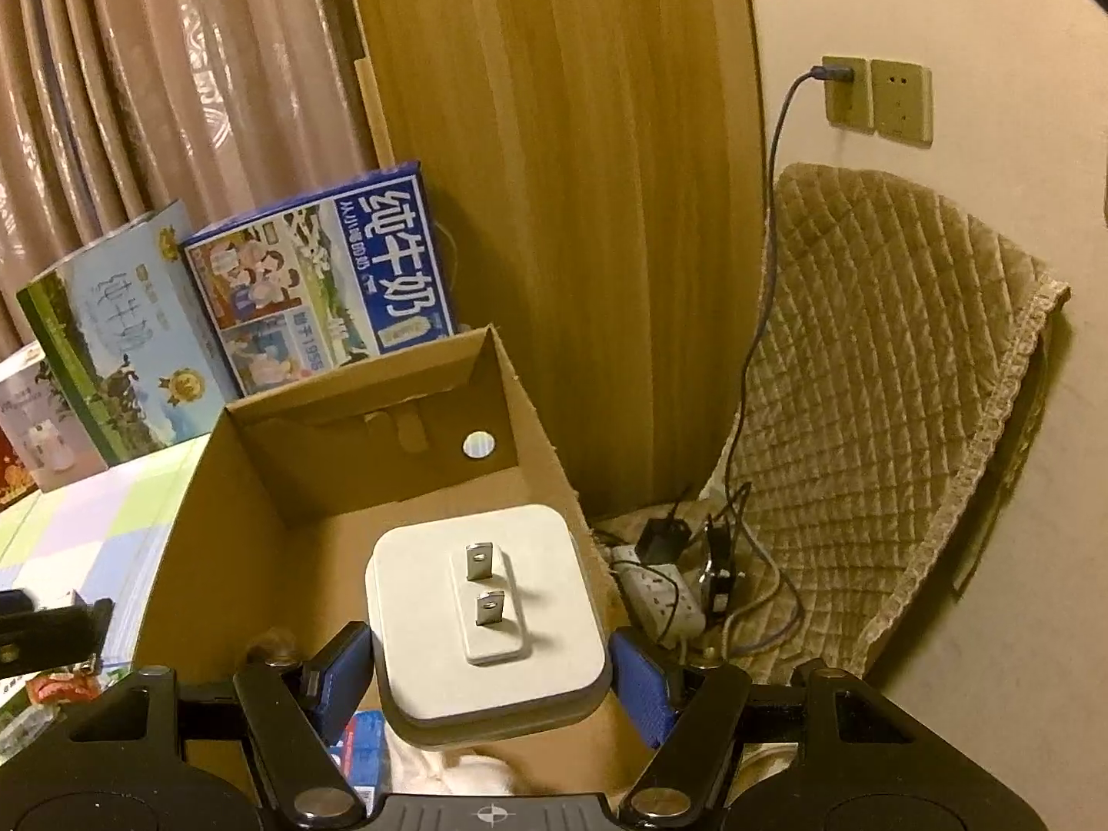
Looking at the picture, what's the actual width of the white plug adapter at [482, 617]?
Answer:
51 mm, roughly.
